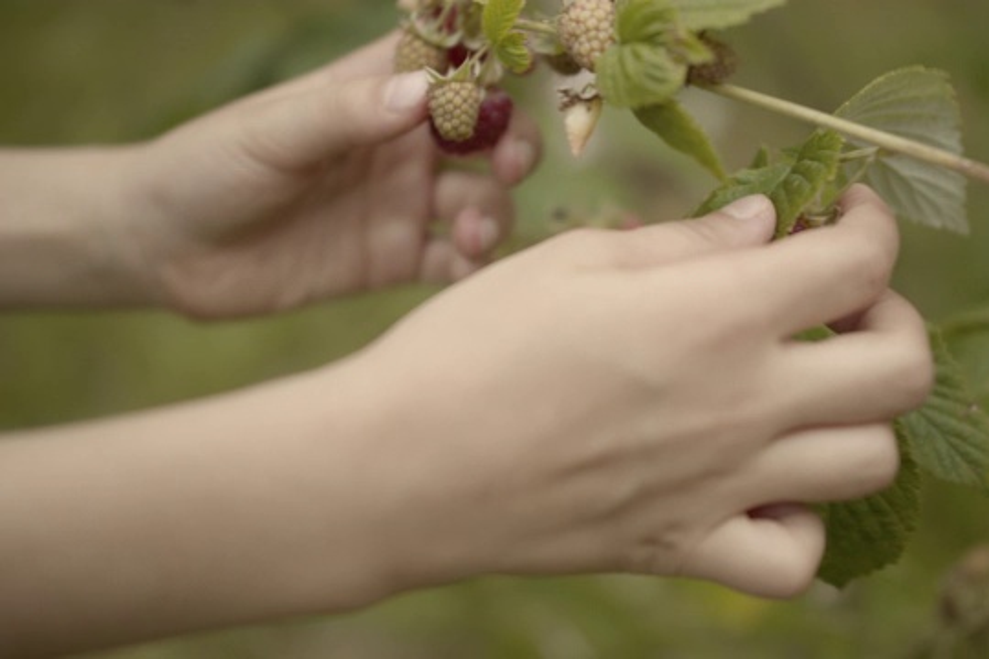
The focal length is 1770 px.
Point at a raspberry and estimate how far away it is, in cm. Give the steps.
Location: (482, 125)
Endpoints: (444, 151), (511, 101)
Size in the image = sqrt((511 - 444)^2 + (151 - 101)^2) = 84 px
True size: about 1.9 cm
Distance from the camera = focal length * true size / size in the image = 1770 * 1.9 / 84 = 40.0 cm
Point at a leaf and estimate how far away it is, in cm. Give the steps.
Location: (920, 123)
Endpoints: (892, 72), (938, 227)
Size in the image = sqrt((938 - 892)^2 + (227 - 72)^2) = 162 px
True size: about 3.4 cm
Distance from the camera = focal length * true size / size in the image = 1770 * 3.4 / 162 = 37.1 cm
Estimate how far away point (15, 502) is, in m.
0.319
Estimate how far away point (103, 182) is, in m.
0.503
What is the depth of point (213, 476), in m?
0.318
